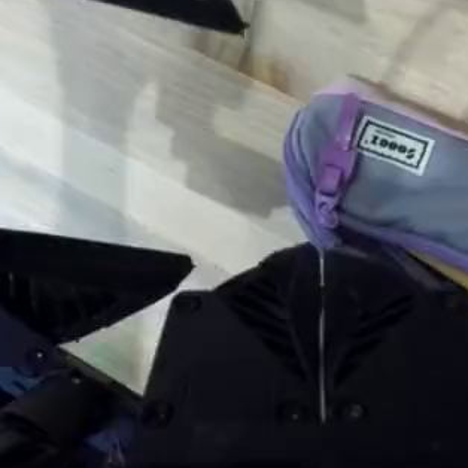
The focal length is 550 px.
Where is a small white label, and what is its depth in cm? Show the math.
Pixel: (391, 145)
Edge pixels: (358, 132), (428, 158)
Span in pixels = sqrt((428 - 358)^2 + (158 - 132)^2) = 75 px
Physical span: about 3.8 cm
Depth = focal length * physical span / span in pixels = 550 * 3.8 / 75 = 27.9 cm
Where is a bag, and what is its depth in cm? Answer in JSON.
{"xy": [404, 190], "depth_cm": 27.2}
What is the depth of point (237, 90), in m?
0.356
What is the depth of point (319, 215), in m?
0.264
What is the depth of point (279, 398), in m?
0.123
